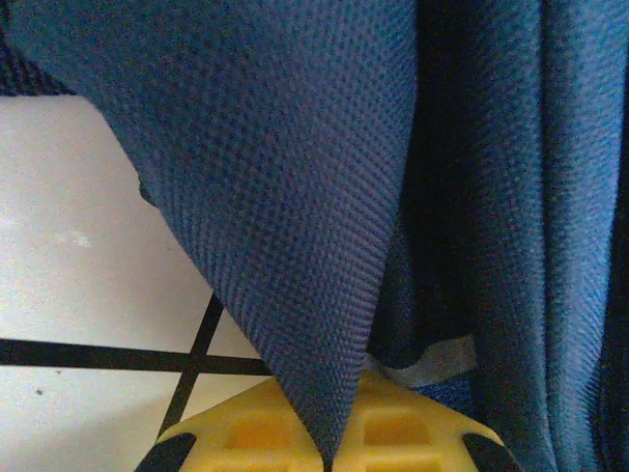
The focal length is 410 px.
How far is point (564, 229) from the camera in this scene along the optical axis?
0.196 ft

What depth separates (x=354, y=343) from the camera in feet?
0.201

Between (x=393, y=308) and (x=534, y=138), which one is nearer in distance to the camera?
(x=534, y=138)

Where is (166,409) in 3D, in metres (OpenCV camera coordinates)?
(-0.029, 0.033, 0.079)

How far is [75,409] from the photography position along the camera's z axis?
6.6cm

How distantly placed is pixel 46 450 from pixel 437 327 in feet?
0.235

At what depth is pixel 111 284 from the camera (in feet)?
0.216

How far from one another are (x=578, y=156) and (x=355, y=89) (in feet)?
0.105

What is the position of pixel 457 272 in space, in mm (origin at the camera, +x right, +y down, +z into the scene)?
(26, 7, 74)

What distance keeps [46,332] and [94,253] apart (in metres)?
0.013

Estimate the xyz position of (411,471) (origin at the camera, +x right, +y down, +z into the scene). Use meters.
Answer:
(0.014, 0.034, 0.059)

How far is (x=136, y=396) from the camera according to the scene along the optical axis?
0.241ft

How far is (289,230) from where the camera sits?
2.12 inches

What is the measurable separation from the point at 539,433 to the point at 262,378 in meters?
0.058

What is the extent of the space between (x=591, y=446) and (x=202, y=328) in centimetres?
8.4

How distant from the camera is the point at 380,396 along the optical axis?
76mm

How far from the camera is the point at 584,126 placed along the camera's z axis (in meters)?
0.054

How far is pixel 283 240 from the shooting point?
0.054m

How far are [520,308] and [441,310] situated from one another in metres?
0.016

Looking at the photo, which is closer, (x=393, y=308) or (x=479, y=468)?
(x=479, y=468)
